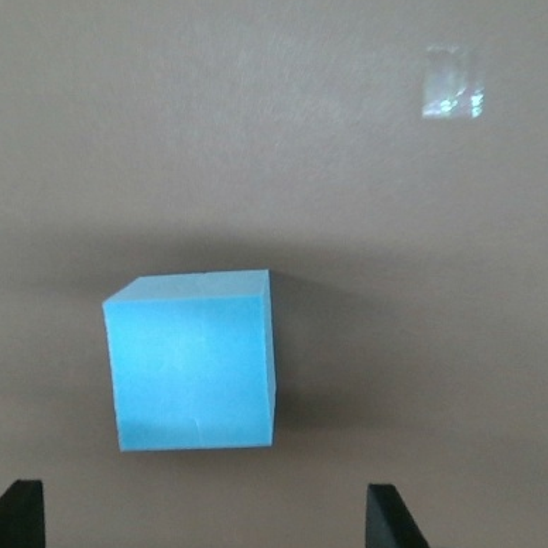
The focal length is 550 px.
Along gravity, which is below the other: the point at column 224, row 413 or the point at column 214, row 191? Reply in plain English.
It's the point at column 214, row 191.
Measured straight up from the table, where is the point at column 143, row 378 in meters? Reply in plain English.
Its height is 0.064 m.
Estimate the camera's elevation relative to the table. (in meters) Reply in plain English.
It's 0.254 m up.
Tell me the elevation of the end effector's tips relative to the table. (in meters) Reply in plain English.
The drop is 0.108 m.
